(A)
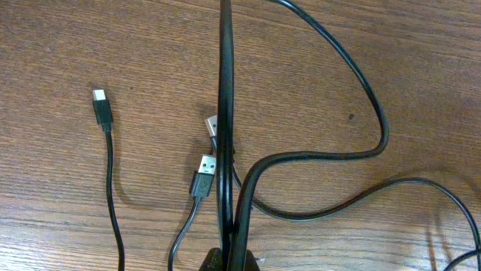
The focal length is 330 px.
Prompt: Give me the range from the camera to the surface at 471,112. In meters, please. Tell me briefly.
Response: 0.241 meters or so.

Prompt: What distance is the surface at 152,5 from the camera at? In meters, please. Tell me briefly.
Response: About 0.219 meters.

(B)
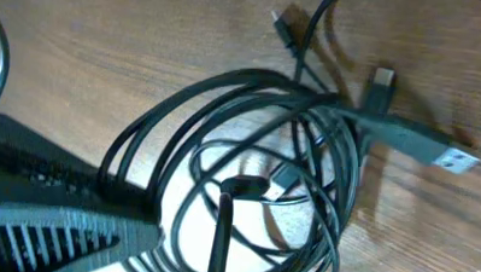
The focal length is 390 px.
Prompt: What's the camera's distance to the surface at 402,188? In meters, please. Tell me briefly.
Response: 0.186 meters or so.

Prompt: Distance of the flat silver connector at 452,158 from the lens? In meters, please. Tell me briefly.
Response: About 0.164 meters.

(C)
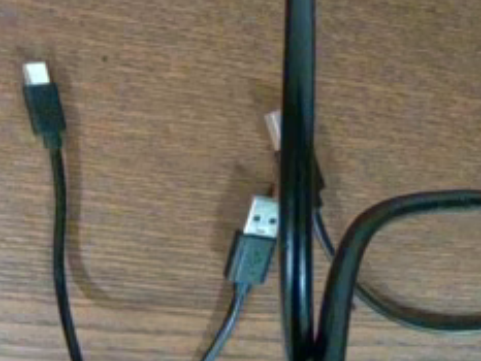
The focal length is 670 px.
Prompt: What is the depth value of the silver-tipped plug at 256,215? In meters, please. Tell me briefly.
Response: 0.222 meters or so.

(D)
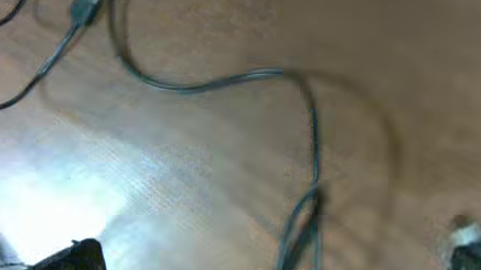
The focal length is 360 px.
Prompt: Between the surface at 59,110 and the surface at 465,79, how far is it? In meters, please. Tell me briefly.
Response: It comes to 0.238 meters.

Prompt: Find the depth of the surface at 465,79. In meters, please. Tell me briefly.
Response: That's 0.143 meters.

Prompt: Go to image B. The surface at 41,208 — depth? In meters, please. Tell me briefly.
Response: Approximately 0.129 meters.

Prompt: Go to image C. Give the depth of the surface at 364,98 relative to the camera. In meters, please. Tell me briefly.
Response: 0.222 meters.

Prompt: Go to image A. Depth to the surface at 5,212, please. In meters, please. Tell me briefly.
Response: Roughly 0.216 meters from the viewpoint.

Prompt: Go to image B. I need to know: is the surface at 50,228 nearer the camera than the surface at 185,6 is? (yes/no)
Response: Yes.

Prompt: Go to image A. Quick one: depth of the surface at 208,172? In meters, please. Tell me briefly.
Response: Around 0.219 meters.

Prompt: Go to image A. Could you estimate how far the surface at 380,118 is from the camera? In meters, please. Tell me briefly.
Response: 0.235 meters, roughly.

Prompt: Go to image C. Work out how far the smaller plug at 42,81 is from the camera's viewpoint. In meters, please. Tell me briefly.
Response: Maybe 0.226 meters.

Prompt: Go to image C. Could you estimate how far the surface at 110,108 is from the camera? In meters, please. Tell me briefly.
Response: Estimated at 0.227 meters.

